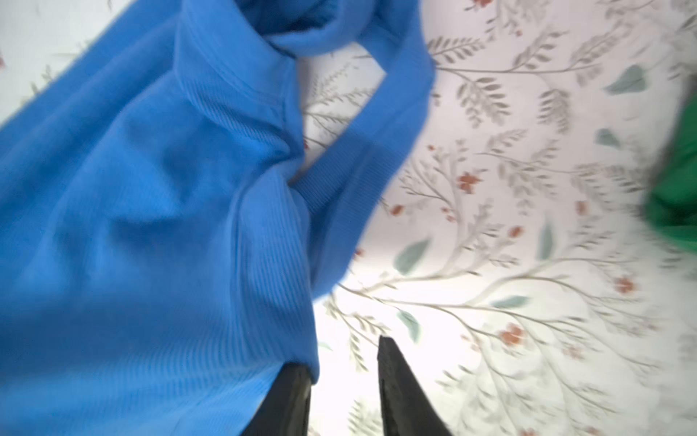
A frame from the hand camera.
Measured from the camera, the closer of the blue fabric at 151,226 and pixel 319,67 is the blue fabric at 151,226.
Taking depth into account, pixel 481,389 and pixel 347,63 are 229 mm apart.
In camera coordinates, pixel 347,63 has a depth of 156 mm.
